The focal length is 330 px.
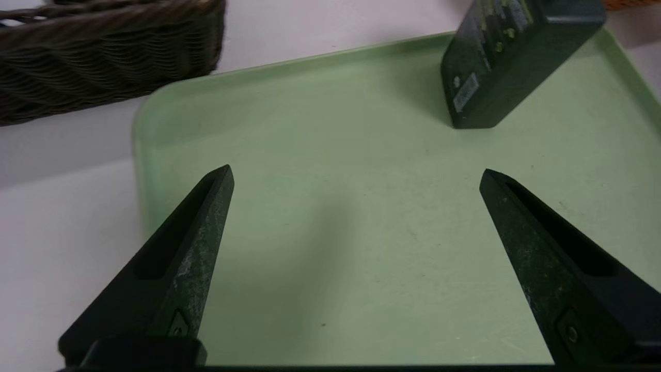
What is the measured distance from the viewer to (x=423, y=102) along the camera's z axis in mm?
254

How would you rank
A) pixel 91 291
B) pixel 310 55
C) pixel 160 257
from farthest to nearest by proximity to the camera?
1. pixel 310 55
2. pixel 91 291
3. pixel 160 257

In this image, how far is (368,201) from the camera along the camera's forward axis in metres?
0.22

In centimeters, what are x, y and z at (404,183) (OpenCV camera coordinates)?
(5.2, -0.3, 23.0)

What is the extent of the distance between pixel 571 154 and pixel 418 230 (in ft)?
0.45

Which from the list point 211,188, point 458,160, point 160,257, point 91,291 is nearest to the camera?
point 160,257

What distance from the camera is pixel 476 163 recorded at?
239 millimetres

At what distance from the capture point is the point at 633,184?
9.48 inches

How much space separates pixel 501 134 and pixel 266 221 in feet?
0.60

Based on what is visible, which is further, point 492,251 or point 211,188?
point 492,251

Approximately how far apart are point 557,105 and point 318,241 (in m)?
0.22

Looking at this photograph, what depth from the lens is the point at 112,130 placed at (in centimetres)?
23.4

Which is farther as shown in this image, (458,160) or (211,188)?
(458,160)

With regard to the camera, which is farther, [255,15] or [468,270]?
[255,15]

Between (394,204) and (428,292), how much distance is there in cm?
5.9

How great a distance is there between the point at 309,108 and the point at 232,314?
0.490ft

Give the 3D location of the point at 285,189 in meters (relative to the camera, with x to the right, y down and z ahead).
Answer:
(-0.030, 0.001, 0.223)

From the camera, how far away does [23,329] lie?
18.8 cm

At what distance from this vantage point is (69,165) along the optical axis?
8.78 inches

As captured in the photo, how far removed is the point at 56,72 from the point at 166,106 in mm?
66

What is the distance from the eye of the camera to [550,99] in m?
0.26

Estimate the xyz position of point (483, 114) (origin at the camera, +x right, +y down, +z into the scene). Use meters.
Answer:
(0.107, -0.051, 0.230)

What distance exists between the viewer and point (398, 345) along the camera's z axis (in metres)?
0.19
